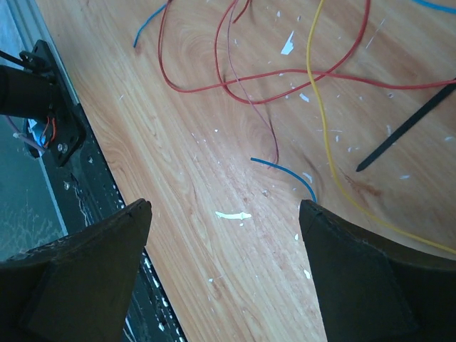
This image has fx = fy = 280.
Input: Advance the TCP 16 cm along its approach direction: would it remain short of the thin white scrap at (288, 46)?
Output: No.
Input: How far sideways must you move the gripper to be aligned with the thin white scrap at (288, 46)? (in cm)
Output: right: 5.3
